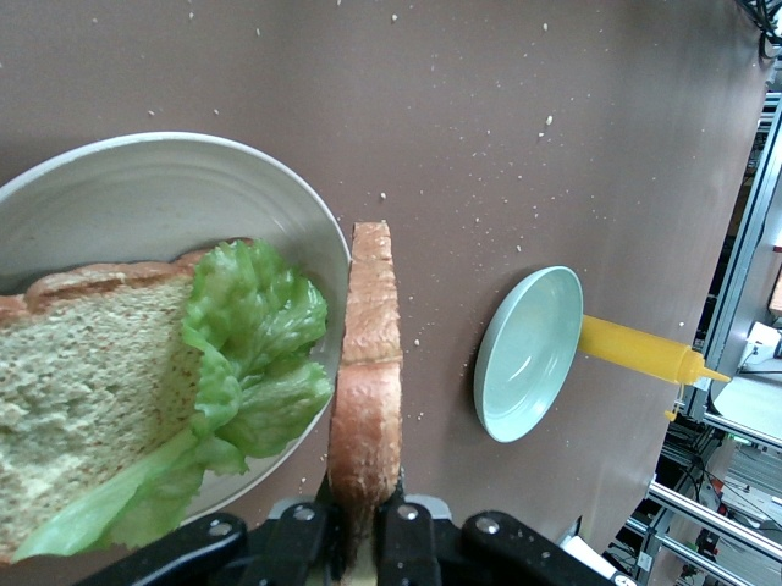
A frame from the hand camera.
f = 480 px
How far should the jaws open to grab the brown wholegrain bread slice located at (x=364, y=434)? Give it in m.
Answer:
approx. 0.016 m
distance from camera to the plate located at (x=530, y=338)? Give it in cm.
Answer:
approx. 54.9 cm
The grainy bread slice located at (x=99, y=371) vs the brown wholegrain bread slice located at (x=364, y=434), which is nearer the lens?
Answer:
the brown wholegrain bread slice
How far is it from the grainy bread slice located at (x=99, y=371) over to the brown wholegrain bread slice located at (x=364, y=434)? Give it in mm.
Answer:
approx. 139 mm
